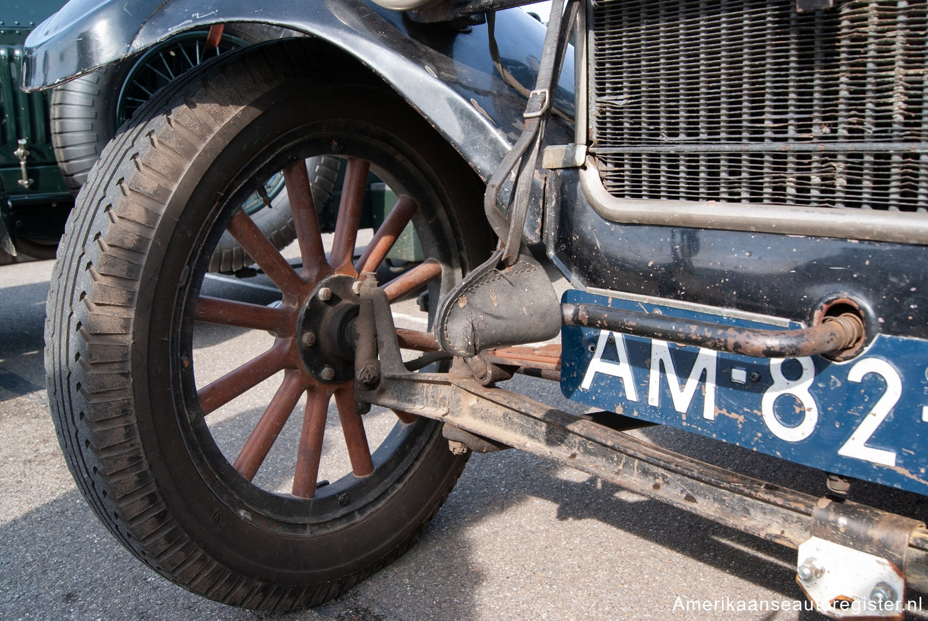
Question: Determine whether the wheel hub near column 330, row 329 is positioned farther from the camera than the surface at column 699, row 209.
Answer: Yes

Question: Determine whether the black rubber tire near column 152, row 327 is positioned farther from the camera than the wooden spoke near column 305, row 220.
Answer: No

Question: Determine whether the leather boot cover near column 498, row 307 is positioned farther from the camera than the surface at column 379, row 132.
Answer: No

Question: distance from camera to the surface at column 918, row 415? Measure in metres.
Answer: Depth: 1.224 m.

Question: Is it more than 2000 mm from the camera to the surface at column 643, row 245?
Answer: No

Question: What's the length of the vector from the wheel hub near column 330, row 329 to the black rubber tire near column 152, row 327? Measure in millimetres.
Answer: About 301 mm apart.

